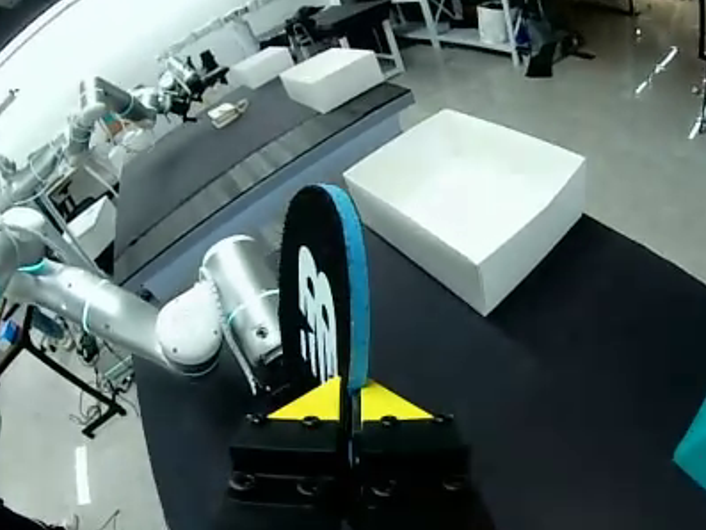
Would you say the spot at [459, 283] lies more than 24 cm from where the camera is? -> yep
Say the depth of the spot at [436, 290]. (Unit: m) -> Roughly 0.658 m from the viewpoint.
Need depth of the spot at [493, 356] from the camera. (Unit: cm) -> About 53.9 cm from the camera.
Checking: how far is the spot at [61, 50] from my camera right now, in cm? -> That's 262.3 cm.
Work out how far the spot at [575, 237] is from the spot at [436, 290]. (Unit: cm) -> Roughly 28.8 cm.
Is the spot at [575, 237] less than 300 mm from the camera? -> nope
